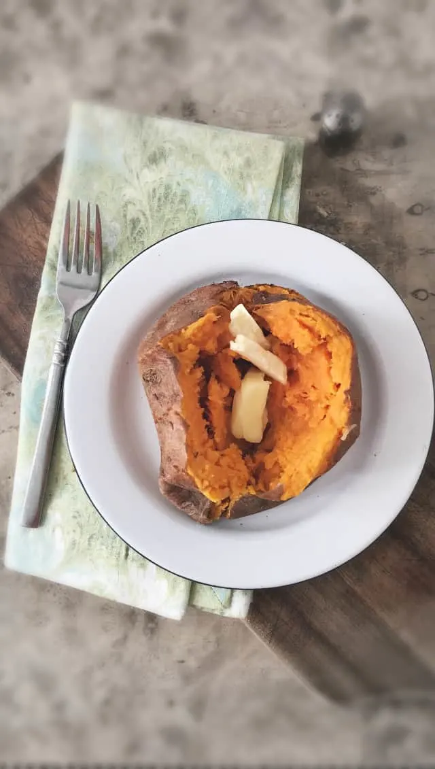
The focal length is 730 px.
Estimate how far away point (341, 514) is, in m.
0.398
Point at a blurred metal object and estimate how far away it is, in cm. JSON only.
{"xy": [340, 117], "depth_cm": 47.5}
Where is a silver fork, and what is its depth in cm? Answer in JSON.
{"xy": [70, 300], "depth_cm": 43.0}
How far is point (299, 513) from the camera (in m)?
0.408
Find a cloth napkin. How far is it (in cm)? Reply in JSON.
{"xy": [132, 217], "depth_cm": 43.9}
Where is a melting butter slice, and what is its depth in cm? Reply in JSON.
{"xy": [251, 407], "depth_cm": 37.0}
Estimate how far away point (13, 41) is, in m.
0.515
